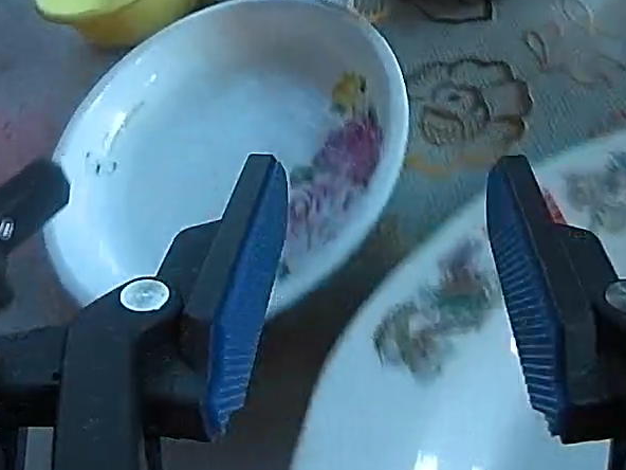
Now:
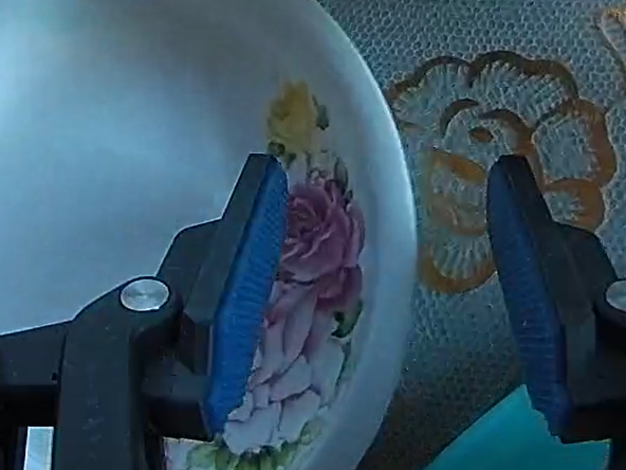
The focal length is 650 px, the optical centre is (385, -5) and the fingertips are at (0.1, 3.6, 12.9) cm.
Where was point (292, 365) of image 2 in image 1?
[336, 214]
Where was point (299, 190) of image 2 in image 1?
[348, 124]
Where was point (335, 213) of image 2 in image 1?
[367, 132]
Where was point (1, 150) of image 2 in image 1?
[152, 126]
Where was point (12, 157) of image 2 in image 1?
[157, 131]
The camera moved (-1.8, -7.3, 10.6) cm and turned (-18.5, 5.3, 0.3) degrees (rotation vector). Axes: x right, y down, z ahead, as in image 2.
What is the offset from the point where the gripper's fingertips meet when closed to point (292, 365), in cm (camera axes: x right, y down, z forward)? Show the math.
In image 1: (336, 214)
Lens distortion: too large to triangulate
Estimated depth ≈ 11.7 cm
Right of the camera ≈ -1.9 cm
Down from the camera ≈ 7.6 cm
From the fingertips = (right, down, depth) - fingertips = (-1.9, 7.6, 11.7) - (0.1, 3.6, 12.9) = (-2.0, 4.0, -1.2) cm
Would the fingertips close on that exact spot? no
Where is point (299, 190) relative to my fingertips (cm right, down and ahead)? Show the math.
In image 1: (348, 124)
Lens distortion: small
Without the rotation = (348, 124) rotated by (18.5, -5.3, -0.3) degrees = (288, -88)
Parallax in y = -88 - 190 = -278 px
Pixels from centre = -88 - (-5) = -83 px
Depth = (focal length × move down - pixels from centre × move ahead) / parallax = (650 × (-7.3) - (-83) × 10.6) / (-278) = (-4745 - (-879.8)) / (-278) = -3865.2 / (-278) = 13.9 cm
Right of the camera = (x - centre x) × depth / focal length = (299 - 385) × 13.9 / 650 = -1.8 cm
Down from the camera = (y - centre y) × depth / focal length = (190 - (-5)) × 13.9 / 650 = 4.2 cm
From the fingertips = (right, down, depth) - fingertips = (-1.8, 4.2, 13.9) - (0.1, 3.6, 12.9) = (-1.9, 0.6, 1.0) cm
Would the fingertips close on that exact spot? maybe
